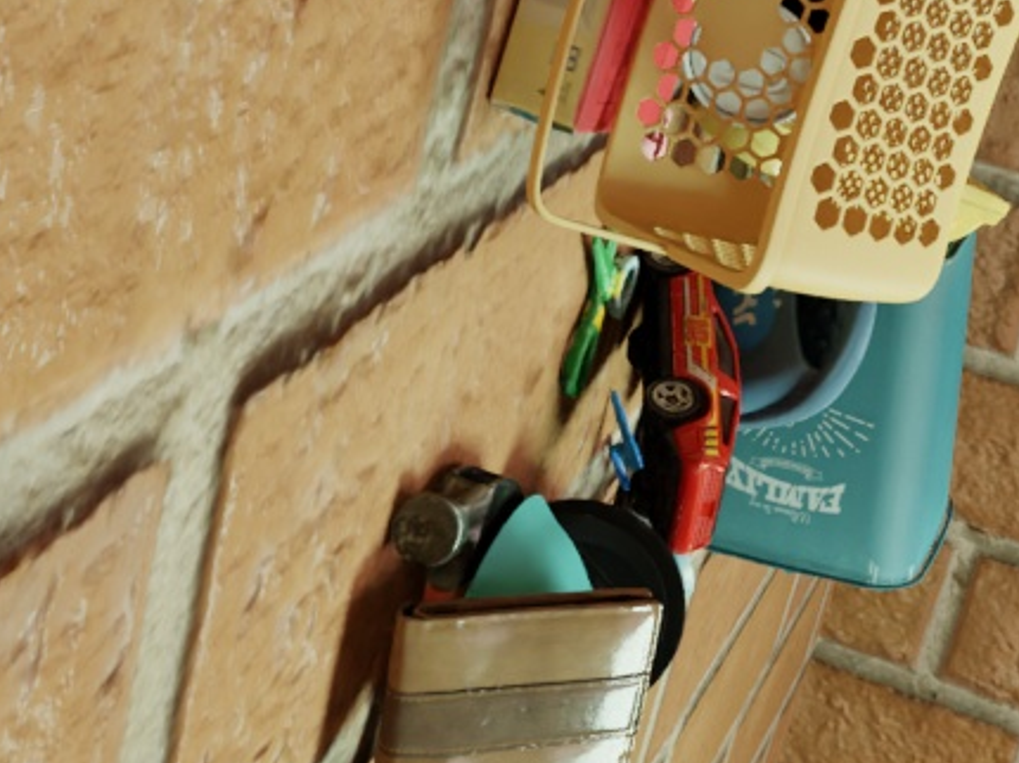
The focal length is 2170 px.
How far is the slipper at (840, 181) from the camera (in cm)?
125.5
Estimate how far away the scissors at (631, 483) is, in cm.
124.2
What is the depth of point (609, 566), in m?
1.091
